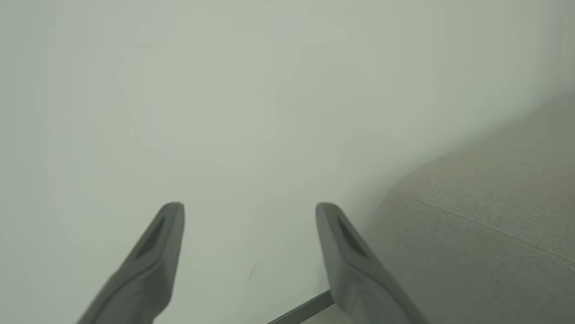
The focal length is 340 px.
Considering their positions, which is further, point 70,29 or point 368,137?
point 368,137

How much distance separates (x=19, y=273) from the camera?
40.5cm

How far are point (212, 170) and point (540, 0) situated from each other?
91.2cm

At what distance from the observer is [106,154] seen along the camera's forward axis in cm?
42.5

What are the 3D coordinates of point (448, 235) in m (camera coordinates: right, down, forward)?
(0.231, 0.106, 0.500)

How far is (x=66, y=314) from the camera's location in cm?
45.4

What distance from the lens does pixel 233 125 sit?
0.512m

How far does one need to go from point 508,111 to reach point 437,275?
63.0 centimetres

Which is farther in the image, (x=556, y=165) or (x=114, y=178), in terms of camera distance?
(x=556, y=165)

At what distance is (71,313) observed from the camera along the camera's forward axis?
1.500ft

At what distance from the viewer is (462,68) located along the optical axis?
769 millimetres

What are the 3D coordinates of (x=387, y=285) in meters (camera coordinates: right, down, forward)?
(0.024, 0.030, 0.083)

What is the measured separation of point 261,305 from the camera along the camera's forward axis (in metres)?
0.663

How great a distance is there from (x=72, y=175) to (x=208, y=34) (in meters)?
0.259

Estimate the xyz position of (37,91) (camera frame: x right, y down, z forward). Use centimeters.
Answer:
(-28.9, -8.3, 36.2)

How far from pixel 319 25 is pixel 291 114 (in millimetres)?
145

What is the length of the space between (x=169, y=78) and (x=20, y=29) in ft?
0.565

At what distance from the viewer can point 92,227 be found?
44.1 centimetres

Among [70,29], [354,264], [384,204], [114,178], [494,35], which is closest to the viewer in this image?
[354,264]

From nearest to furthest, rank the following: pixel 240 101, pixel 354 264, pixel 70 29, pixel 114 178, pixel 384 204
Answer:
pixel 354 264
pixel 70 29
pixel 114 178
pixel 240 101
pixel 384 204

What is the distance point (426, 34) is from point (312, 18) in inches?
10.82

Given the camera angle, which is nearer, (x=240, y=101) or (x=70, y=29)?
(x=70, y=29)

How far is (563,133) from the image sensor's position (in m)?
0.636
